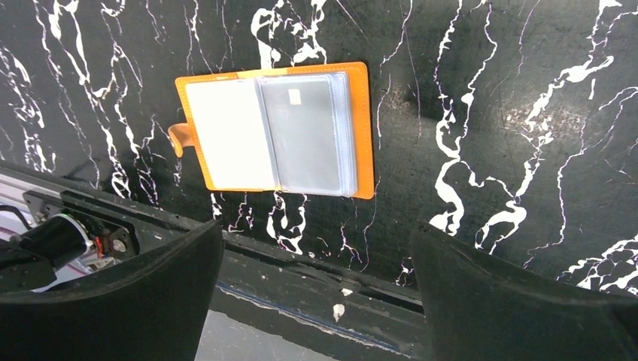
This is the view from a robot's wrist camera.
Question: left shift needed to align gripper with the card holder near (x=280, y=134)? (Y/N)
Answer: Y

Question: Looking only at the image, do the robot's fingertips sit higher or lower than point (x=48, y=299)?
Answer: higher

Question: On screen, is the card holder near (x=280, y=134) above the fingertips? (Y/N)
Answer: Y

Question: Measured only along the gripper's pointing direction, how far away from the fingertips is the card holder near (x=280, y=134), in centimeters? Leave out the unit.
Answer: 11.0

